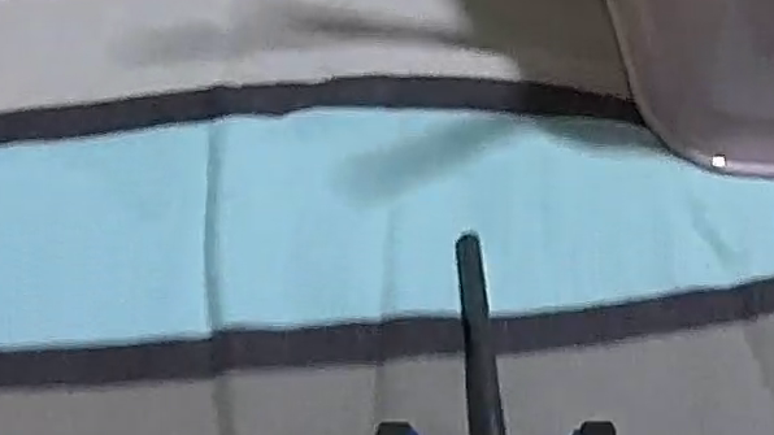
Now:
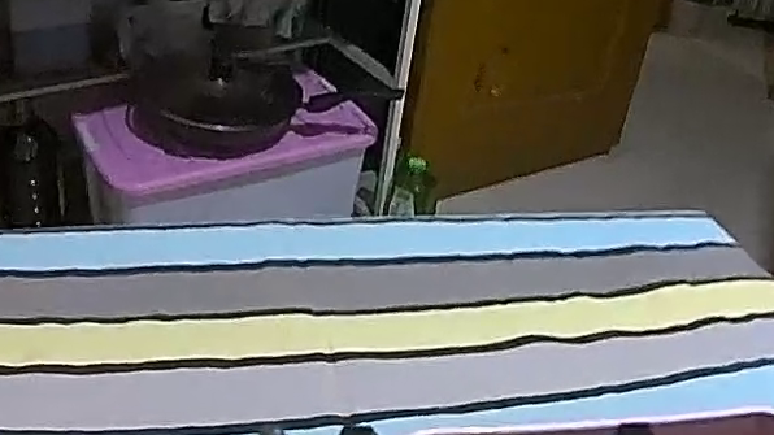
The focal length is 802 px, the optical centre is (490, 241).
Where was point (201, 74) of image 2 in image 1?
out of view
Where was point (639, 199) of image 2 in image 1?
out of view
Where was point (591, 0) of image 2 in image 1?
out of view
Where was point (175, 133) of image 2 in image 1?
out of view
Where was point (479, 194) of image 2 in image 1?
out of view
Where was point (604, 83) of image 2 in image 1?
out of view
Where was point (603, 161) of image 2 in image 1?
out of view
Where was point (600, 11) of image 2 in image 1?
out of view
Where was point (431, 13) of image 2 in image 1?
out of view
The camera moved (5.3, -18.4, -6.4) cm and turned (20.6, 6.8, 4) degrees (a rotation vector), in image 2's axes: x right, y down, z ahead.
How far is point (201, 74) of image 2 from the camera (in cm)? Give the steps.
In image 1: out of view, so can't triangulate
Estimated depth ≈ 133.8 cm
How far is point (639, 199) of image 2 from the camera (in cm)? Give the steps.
In image 1: out of view, so can't triangulate
Estimated depth ≈ 216.0 cm
